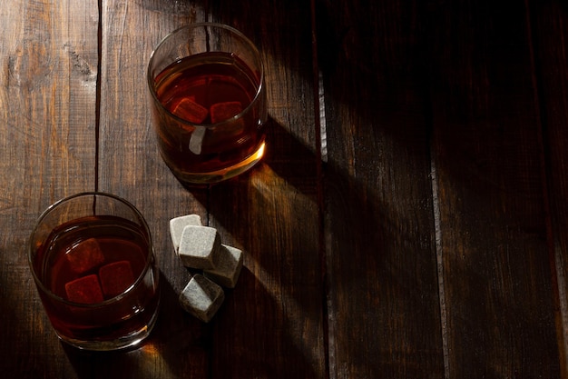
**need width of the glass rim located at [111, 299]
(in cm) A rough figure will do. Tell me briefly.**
About 8 cm.

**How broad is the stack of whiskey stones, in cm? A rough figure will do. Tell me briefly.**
Around 4 cm, I'd say.

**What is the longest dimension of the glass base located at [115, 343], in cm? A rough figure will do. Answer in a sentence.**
I make the glass base located at [115, 343] about 6 cm.

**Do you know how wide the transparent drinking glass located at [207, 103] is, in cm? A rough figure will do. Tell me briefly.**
Just about 8 cm.

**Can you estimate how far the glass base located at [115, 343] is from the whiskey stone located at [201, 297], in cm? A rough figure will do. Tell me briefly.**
About 6 cm.

